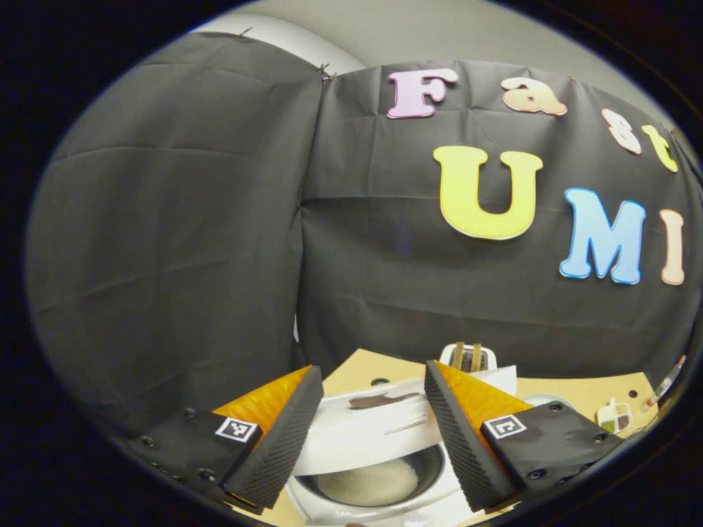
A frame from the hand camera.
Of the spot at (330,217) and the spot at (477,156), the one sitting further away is the spot at (330,217).
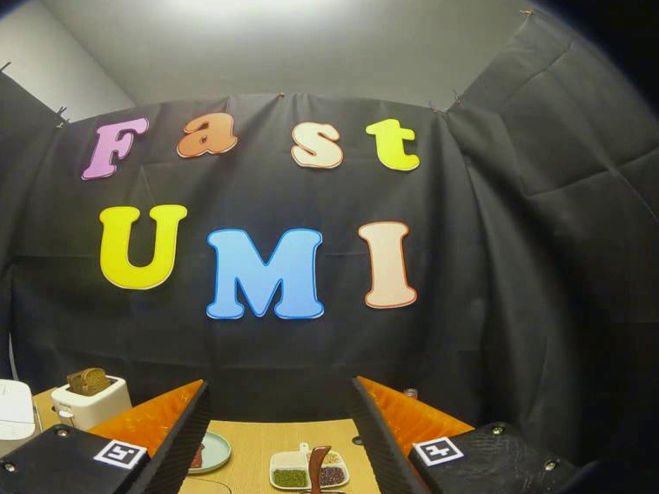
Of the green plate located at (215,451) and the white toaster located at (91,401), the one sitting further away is the green plate.
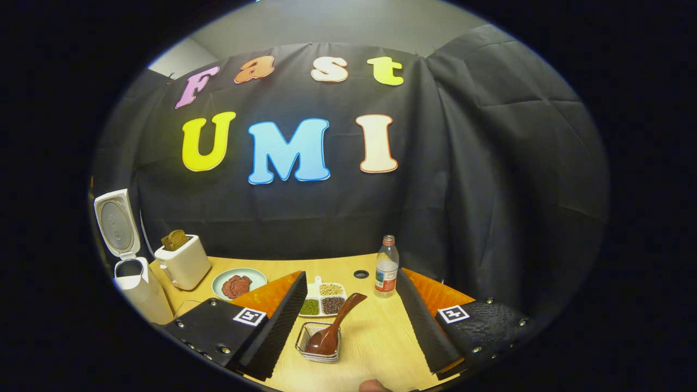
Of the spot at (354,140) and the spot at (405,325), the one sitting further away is the spot at (354,140).
